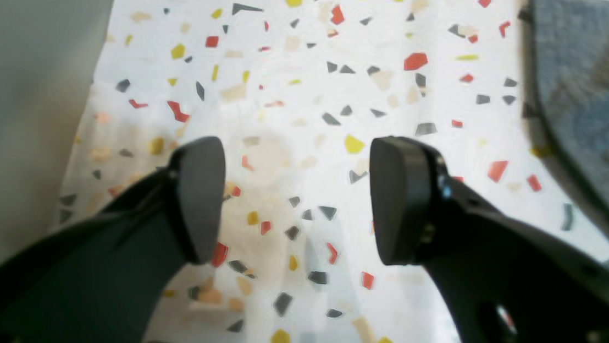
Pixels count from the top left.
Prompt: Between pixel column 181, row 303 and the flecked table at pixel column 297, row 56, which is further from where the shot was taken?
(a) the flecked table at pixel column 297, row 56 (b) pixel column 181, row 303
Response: a

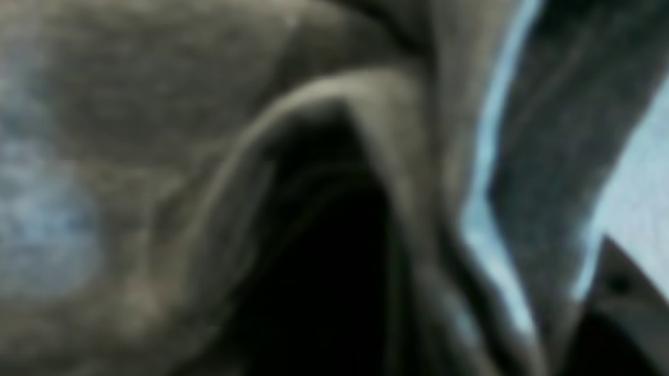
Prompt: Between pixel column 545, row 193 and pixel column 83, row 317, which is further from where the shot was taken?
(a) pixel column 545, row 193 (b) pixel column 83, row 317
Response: b

